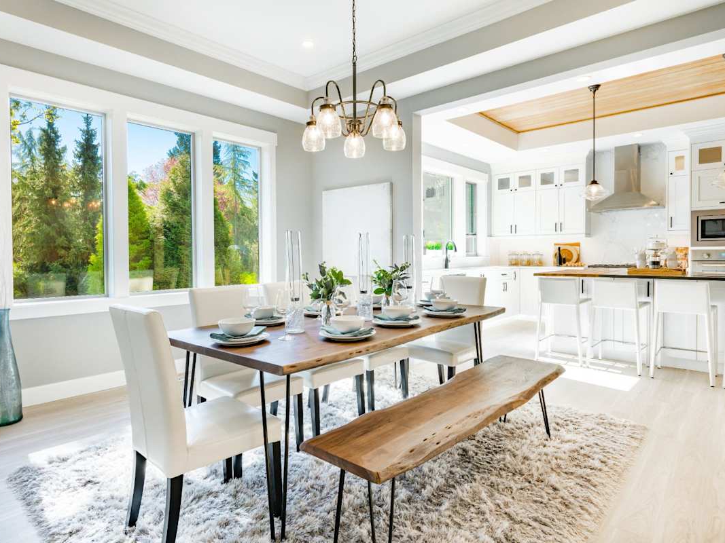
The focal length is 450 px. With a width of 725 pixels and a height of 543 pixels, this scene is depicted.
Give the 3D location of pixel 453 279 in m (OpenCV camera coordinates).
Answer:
(0.69, 0.06, 3.47)

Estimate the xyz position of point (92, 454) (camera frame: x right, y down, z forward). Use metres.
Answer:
(-1.45, 0.99, 2.39)

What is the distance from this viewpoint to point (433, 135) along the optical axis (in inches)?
223

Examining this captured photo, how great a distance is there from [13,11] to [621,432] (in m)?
4.50

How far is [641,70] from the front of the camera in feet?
11.6

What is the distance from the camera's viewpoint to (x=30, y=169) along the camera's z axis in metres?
3.29

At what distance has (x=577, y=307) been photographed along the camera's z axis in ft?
14.1

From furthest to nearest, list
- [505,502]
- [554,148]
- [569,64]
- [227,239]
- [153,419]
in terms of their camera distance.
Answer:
[554,148] → [227,239] → [569,64] → [505,502] → [153,419]

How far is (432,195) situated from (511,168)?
5.45 feet

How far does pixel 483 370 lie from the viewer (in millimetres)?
2601

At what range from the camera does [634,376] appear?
3977 millimetres

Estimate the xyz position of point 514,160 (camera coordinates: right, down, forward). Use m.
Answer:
(2.41, -1.76, 7.24)

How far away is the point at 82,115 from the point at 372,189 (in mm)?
2590

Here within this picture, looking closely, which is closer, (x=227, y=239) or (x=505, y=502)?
(x=505, y=502)

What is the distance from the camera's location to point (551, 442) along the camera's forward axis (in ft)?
8.44

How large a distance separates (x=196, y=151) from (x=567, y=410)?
12.5 feet

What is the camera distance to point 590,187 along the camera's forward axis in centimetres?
531

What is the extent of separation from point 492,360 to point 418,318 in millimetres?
674

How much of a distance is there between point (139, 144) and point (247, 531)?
3.40 meters

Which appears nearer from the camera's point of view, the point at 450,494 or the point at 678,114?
the point at 450,494

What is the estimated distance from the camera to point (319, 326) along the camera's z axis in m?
2.46

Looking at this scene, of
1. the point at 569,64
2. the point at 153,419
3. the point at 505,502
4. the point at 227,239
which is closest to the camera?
the point at 153,419

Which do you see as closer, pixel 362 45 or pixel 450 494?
pixel 450 494
